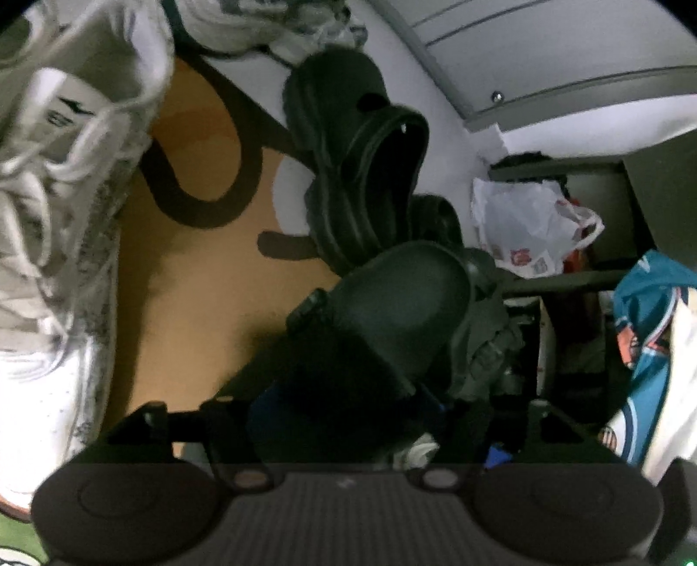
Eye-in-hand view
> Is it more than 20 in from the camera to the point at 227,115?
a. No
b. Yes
a.
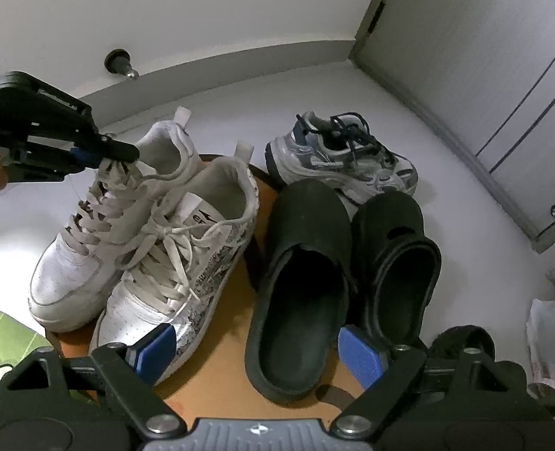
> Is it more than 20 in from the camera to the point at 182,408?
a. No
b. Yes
a.
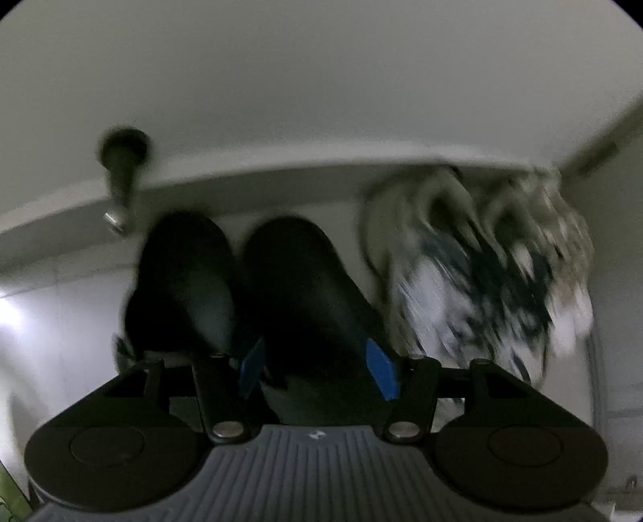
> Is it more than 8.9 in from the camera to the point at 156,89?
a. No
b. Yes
a.
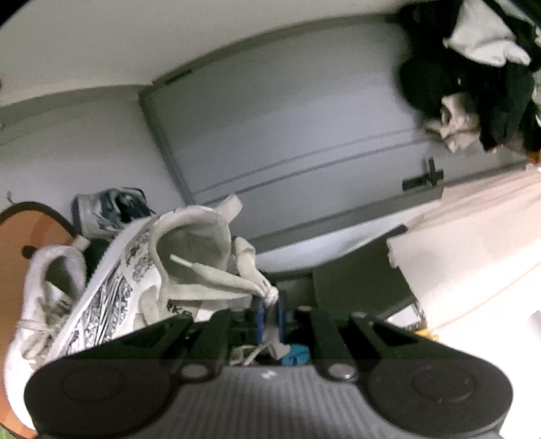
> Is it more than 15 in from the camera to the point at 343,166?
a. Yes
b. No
a.
